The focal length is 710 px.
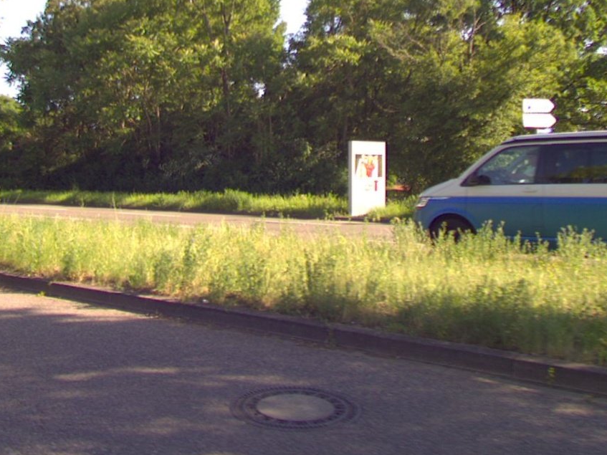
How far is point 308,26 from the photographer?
40.1 metres

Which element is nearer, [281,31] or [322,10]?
[322,10]

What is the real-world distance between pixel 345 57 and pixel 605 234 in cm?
2011

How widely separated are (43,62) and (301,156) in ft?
52.1

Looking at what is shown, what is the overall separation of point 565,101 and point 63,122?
91.1 feet

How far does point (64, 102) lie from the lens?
3776 cm

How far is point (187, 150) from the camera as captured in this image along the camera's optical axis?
3479cm

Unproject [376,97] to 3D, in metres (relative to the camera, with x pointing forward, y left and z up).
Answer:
(37.22, -3.70, 6.51)

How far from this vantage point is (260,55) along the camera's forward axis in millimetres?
31941

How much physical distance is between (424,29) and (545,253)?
2808 centimetres

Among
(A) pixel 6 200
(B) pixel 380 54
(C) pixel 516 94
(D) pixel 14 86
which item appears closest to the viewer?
(C) pixel 516 94

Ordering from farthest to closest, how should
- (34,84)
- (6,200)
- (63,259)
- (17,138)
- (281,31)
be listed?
(281,31) → (17,138) → (34,84) → (6,200) → (63,259)

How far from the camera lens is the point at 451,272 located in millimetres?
9019

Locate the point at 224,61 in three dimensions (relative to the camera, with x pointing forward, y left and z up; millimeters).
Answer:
(33765, 3812, 7793)

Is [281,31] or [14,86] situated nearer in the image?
[14,86]

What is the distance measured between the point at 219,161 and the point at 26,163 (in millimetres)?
12707

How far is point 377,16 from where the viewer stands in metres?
33.0

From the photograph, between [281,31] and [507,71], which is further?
[281,31]

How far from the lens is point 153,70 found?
40116mm

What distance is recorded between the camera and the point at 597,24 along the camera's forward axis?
32.0 meters

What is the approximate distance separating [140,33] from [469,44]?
1615 centimetres

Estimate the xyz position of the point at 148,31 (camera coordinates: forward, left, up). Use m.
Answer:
(35.14, 7.89, 9.72)

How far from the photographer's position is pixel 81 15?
143 ft
